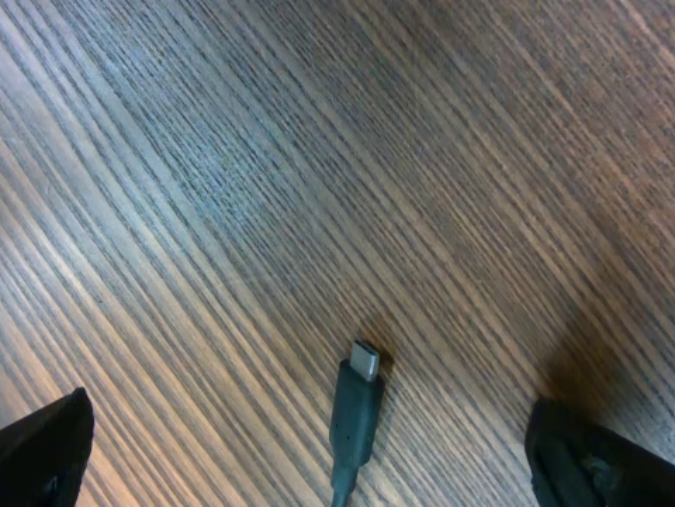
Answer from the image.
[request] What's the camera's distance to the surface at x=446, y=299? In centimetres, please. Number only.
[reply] 9.8
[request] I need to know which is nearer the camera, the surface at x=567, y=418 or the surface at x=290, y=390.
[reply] surface at x=567, y=418
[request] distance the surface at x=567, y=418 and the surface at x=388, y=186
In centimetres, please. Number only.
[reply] 5.5
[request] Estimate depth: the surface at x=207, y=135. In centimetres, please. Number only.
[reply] 10.8
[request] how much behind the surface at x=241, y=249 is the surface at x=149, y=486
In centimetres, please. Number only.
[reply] 3.8
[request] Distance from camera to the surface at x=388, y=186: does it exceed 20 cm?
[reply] no
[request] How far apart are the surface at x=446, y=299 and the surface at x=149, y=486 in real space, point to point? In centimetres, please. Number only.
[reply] 12.4
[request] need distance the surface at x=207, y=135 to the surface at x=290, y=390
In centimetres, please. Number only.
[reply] 6.8
